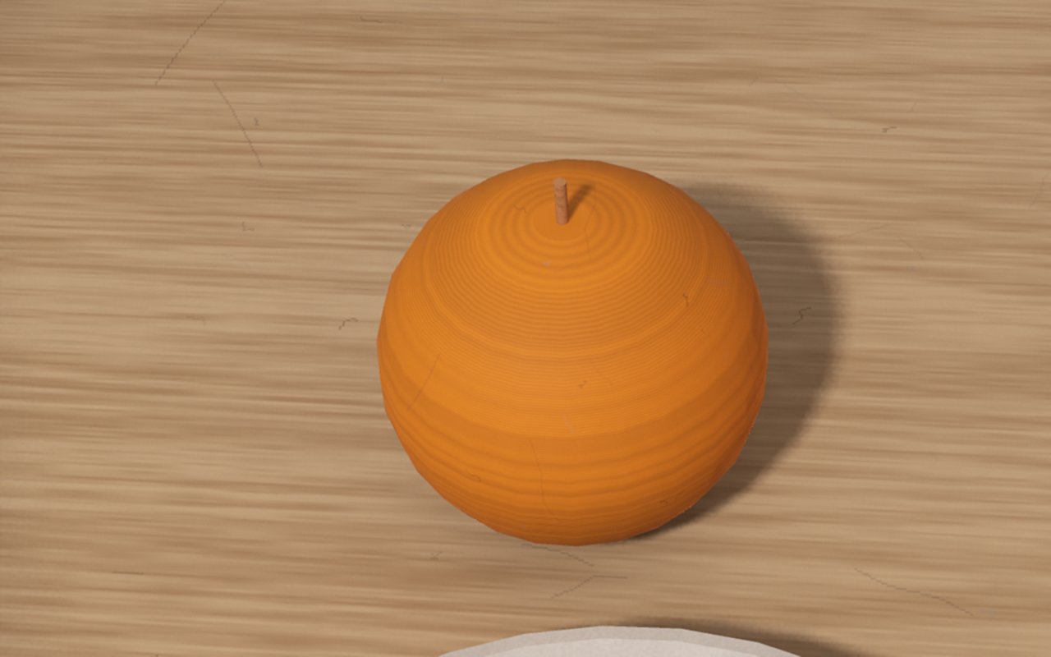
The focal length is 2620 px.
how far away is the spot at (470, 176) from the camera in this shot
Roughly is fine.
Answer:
63 cm
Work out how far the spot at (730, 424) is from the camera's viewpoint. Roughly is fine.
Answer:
52 cm
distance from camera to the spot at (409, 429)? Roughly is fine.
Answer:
52 cm
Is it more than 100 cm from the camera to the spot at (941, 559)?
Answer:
no
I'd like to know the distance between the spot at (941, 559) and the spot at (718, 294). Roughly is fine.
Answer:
8 cm
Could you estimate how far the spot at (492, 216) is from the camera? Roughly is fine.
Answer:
52 cm
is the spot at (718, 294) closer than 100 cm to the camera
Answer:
yes
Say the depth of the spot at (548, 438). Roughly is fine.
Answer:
50 cm
